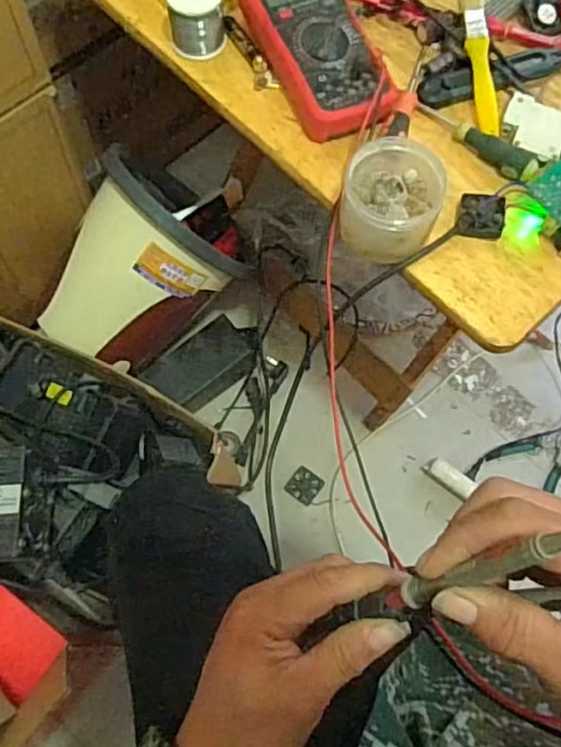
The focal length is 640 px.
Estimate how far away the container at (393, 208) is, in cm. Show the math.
Edges: (392, 136), (392, 265)
Actual size ~ 11.1 cm
Size in the image = 265 - 136 = 129 px
Depth = focal length * actual size / size in the image = 640 * 11.1 / 129 = 55.1 cm
